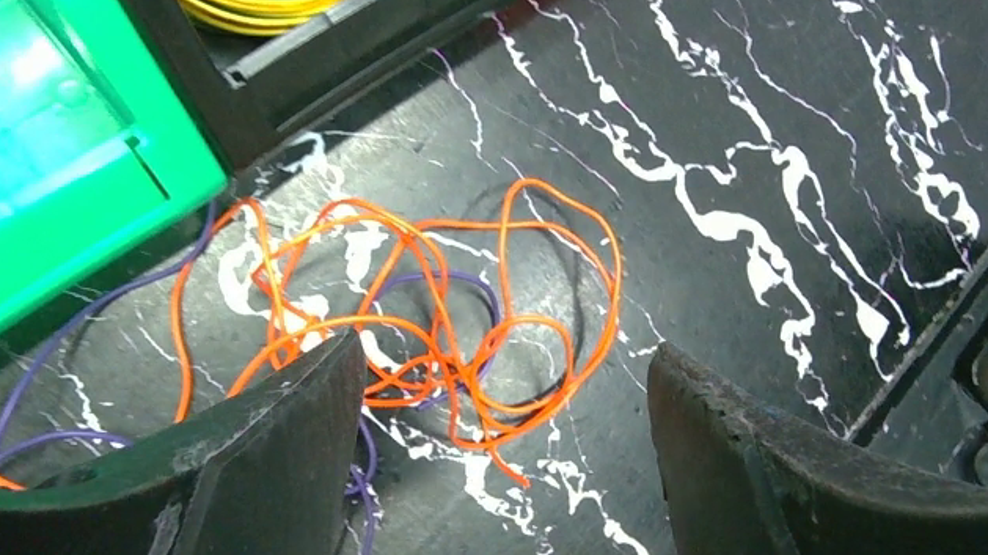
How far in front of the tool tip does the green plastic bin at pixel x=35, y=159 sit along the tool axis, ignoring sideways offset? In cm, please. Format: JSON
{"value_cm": 3.8}
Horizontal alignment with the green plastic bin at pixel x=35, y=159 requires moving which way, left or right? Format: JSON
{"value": "left"}
